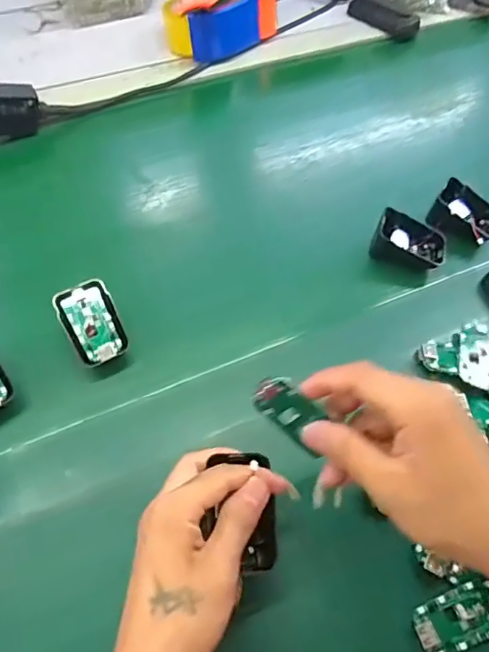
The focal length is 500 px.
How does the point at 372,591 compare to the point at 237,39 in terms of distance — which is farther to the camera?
the point at 237,39

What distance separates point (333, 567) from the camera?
34.5cm

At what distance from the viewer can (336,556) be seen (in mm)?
347

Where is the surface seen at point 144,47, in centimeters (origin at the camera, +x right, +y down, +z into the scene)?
(-15.0, -41.8, 72.1)

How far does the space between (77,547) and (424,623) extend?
243 mm

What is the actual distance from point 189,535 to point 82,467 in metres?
0.14

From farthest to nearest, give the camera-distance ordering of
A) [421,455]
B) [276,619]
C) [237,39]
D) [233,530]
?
1. [237,39]
2. [276,619]
3. [233,530]
4. [421,455]

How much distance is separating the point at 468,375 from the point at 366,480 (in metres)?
0.18

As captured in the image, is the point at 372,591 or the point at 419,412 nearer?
the point at 419,412

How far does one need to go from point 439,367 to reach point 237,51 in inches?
20.23

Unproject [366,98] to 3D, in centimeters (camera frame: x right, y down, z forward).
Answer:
(23.1, -43.3, 93.3)

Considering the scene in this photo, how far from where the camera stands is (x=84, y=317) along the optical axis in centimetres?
41.7

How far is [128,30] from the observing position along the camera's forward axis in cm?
73.3

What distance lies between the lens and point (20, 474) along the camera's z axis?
0.37 metres

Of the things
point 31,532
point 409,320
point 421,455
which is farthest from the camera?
point 409,320

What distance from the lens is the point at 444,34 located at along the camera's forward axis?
0.81 m

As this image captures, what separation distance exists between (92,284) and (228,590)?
0.26m

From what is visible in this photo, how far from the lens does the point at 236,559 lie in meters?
0.29

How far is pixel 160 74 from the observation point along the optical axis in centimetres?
64.9

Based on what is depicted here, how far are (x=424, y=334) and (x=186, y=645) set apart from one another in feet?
2.36

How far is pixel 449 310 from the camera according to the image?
2.730 ft

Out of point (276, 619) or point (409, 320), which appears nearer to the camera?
point (276, 619)

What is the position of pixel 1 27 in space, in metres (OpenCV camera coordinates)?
(-0.354, -0.435, 0.690)
